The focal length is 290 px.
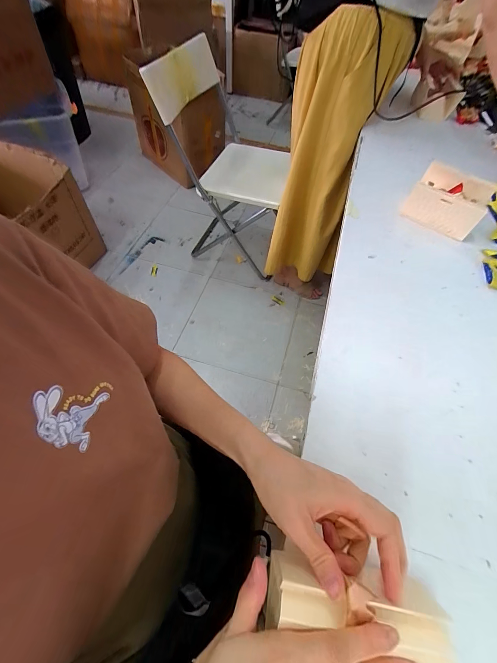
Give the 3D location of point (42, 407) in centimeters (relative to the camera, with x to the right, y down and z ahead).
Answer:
(-14.7, 5.4, 20.9)

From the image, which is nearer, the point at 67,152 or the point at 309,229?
the point at 309,229

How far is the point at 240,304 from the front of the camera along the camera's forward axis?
4.410ft

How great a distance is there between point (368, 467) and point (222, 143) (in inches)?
66.42

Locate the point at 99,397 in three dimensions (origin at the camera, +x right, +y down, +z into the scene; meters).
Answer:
(-0.128, 0.056, 0.252)

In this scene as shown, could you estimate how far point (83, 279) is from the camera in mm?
270

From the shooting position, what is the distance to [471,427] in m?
0.36

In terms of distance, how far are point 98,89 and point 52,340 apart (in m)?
2.57

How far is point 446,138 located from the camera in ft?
2.51

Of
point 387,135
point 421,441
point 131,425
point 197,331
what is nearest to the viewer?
point 131,425

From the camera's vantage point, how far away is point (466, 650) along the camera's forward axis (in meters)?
0.26

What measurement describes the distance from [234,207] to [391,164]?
964 millimetres

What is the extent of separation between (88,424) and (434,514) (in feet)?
1.17

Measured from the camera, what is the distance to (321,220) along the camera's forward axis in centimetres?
110.0

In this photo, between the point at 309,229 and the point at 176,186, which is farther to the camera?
the point at 176,186

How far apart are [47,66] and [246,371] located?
170.0 cm

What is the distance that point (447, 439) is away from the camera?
1.161 feet

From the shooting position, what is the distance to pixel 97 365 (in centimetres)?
25.4

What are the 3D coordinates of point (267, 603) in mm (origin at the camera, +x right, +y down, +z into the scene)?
(16, 225, 243)

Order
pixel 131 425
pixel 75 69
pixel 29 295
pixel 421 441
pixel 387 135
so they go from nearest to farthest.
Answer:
pixel 29 295
pixel 131 425
pixel 421 441
pixel 387 135
pixel 75 69

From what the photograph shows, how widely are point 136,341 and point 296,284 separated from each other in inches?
42.25

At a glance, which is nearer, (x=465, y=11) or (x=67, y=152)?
(x=465, y=11)

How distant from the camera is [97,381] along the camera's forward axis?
0.25 m
